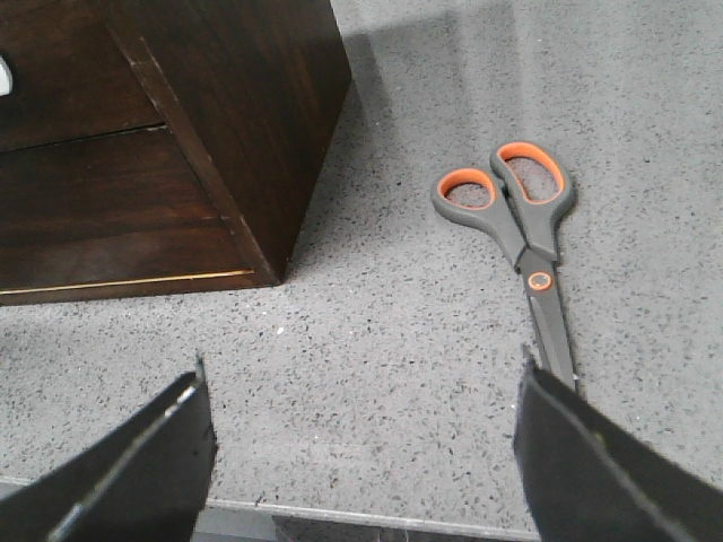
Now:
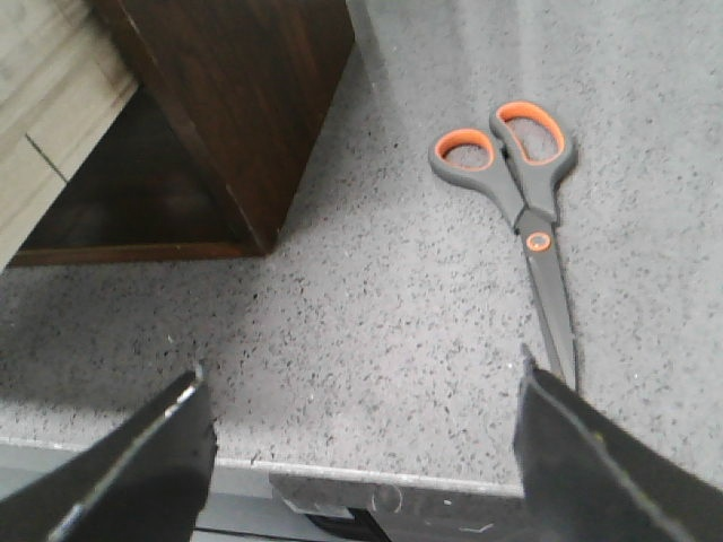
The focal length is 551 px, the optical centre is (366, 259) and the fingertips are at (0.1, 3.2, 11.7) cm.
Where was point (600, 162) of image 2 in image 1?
[599, 201]
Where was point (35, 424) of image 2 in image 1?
[42, 463]
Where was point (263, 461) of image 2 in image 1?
[268, 503]
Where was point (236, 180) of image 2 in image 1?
[249, 211]
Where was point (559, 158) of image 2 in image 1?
[559, 198]
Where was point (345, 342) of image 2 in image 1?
[349, 381]
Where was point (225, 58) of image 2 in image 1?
[237, 96]
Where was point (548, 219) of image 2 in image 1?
[549, 258]
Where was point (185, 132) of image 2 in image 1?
[203, 166]
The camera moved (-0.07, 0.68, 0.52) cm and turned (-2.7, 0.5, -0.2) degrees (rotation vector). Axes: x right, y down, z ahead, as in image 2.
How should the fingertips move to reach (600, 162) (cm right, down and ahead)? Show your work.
Match in image 1: (599, 201)
Lens distortion: small
Without the rotation = (599, 201) rotated by (2.7, -0.5, 0.2) degrees = (595, 176)
Disparity in y = 176 - 162 = 14 px
Pixels from centre = 176 - 259 = -83 px
Depth = (focal length · move down - pixels from centre · move ahead) / disparity = (551 · 0.68 - (-83) · 0.52) / 14 = (374.68 - (-43.16)) / 14 = 417.84 / 14 = 29.8 cm
Right of the camera = (x - centre x) · depth / focal length = (600 - 366) · 29.8 / 551 = 12.7 cm
Down from the camera = (y - centre y) · depth / focal length = (162 - 259) · 29.8 / 551 = -5.2 cm
From the fingertips = (right, down, depth) - fingertips = (12.7, -5.2, 29.8) - (0.1, 3.2, 11.7) = (12.6, -8.4, 18.1) cm
Would closing now pinch that exact spot? no
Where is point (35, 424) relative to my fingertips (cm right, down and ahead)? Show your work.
Match in image 1: (42, 463)
Lens distortion: small
Without the rotation = (42, 463) rotated by (2.7, -0.5, 0.2) degrees = (40, 434)
Disparity in y = 434 - 424 = 10 px
Pixels from centre = 434 - 259 = 175 px
Depth = (focal length · move down - pixels from centre · move ahead) / disparity = (551 · 0.68 - 175 · 0.52) / 10 = (374.68 - 91) / 10 = 283.68 / 10 = 28.4 cm
Right of the camera ≈ -16.8 cm
Down from the camera ≈ 8.4 cm
From the fingertips = (right, down, depth) - fingertips = (-16.8, 8.4, 28.4) - (0.1, 3.2, 11.7) = (-16.9, 5.2, 16.7) cm
Would closing now pinch that exact spot? no
